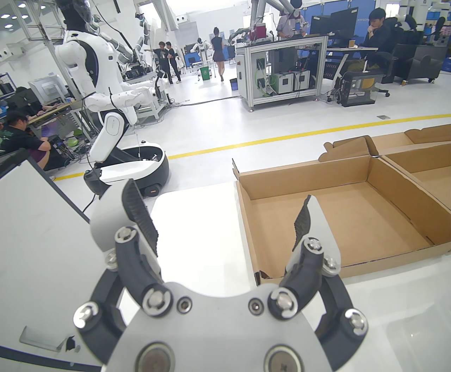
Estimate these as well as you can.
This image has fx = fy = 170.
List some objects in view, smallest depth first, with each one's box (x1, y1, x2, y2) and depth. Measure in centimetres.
open cardboard box: [234, 155, 451, 284]; 31.2 cm
white humanoid robot: [56, 0, 169, 196]; 99.4 cm
black computer monitor: [330, 7, 358, 39]; 201.5 cm
white desk: [327, 47, 378, 98]; 217.0 cm
black office chair: [367, 52, 394, 97]; 218.7 cm
black computer monitor: [309, 16, 332, 35]; 240.5 cm
blue trash bin: [230, 78, 238, 91]; 413.5 cm
white humanoid robot: [190, 37, 212, 62]; 510.3 cm
green trash bin: [200, 66, 210, 81]; 531.6 cm

